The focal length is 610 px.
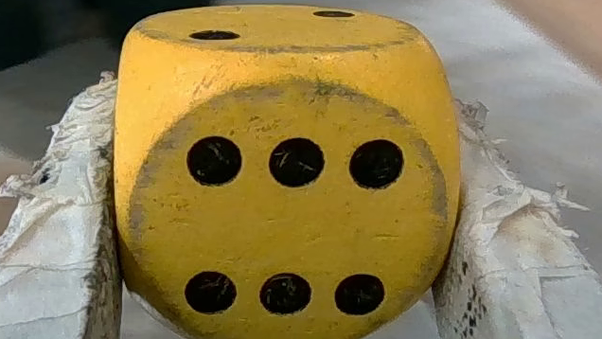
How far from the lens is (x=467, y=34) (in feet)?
4.430

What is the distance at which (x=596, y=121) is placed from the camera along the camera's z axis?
116.0 cm

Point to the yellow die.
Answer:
(286, 173)

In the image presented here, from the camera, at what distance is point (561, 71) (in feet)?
4.155

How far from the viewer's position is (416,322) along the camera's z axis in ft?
2.723

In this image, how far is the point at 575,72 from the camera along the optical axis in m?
1.268

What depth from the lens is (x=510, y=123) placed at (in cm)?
114.4

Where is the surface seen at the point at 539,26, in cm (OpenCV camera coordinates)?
(50.6, -31.0, 138.3)

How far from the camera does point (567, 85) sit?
123.1cm

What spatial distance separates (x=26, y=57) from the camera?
1216 millimetres
